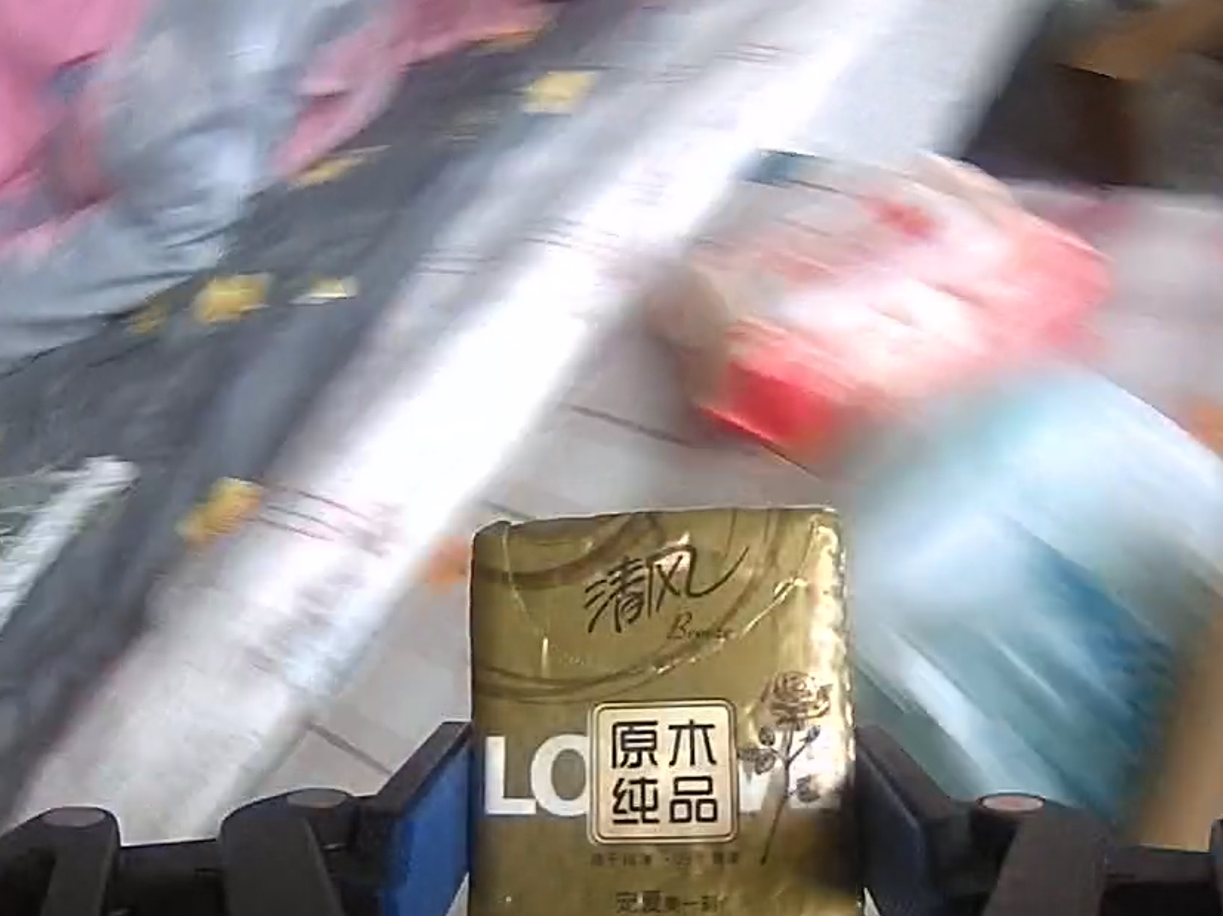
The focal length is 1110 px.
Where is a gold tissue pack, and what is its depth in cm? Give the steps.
Position in the image: (661, 756)
Edge pixels: (481, 786), (851, 769)
Size in pixels = √((851 - 481)² + (786 - 769)²) = 370 px
Real size ≈ 3.9 cm
Distance from the camera = focal length × real size / size in pixels = 1110 × 3.9 / 370 = 11.7 cm
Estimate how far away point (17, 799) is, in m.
0.437
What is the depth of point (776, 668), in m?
0.117
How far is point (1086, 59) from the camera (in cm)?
130.0
